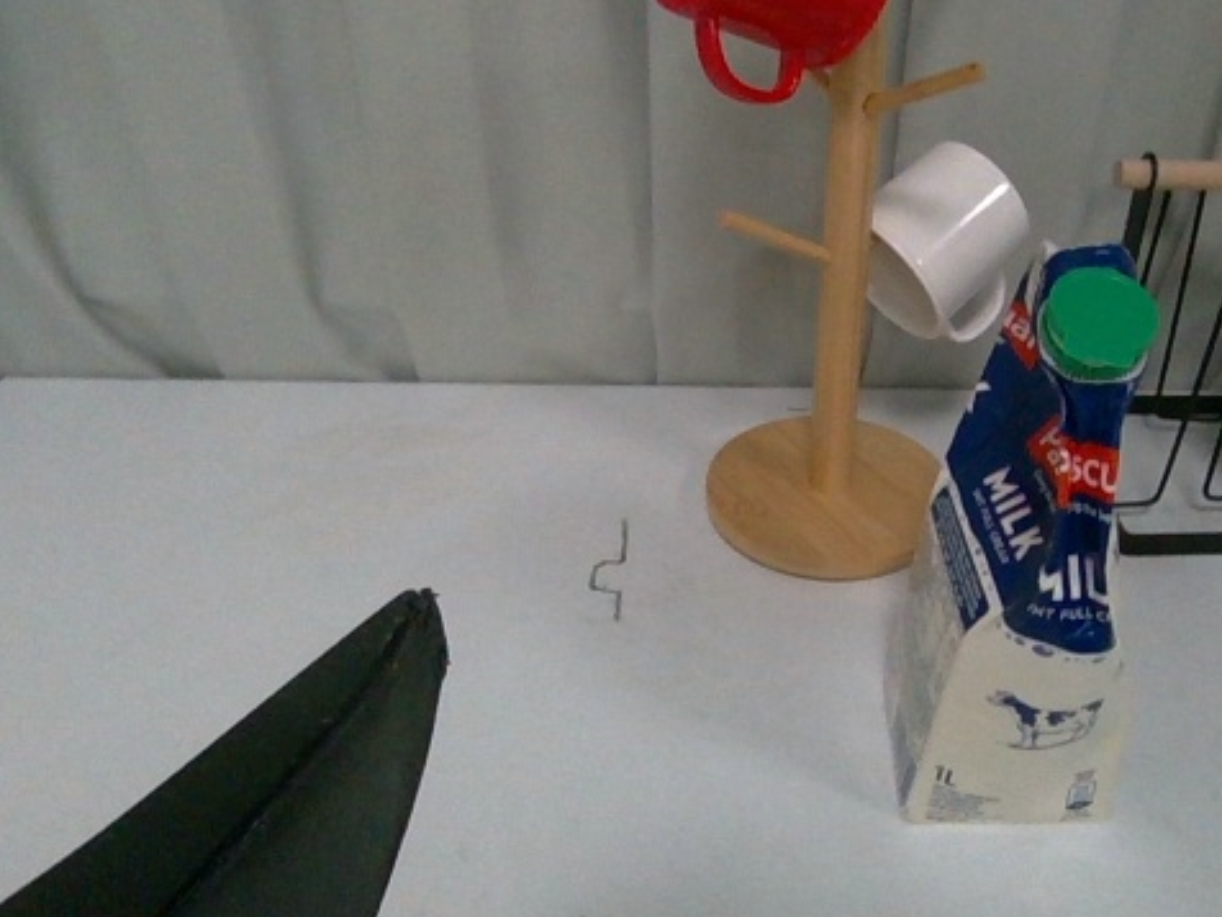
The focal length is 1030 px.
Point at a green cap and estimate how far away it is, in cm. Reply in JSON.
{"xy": [1100, 317], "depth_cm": 28.4}
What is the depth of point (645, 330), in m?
0.60
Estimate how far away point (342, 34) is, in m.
0.50
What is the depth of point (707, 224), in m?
0.55
